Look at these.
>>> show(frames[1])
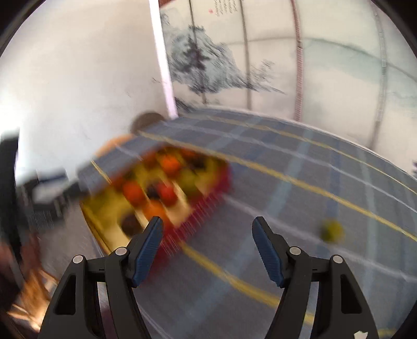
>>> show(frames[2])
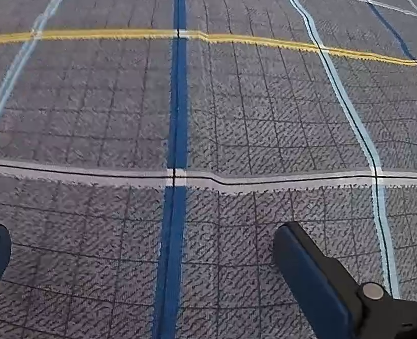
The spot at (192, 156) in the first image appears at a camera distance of 32.5 centimeters.
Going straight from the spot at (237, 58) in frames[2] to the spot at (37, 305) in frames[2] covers 17.1 centimeters.
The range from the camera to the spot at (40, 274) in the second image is 10.5 centimeters.
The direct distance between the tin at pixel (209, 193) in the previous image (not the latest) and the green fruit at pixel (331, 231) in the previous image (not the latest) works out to 18.6 centimeters.
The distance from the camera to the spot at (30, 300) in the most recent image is 9.8 centimeters.
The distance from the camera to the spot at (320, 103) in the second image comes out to 17.4 centimeters.
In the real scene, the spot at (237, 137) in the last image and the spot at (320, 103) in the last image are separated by 6.0 centimeters, point to point.
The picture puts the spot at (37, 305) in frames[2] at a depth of 9.8 centimeters.
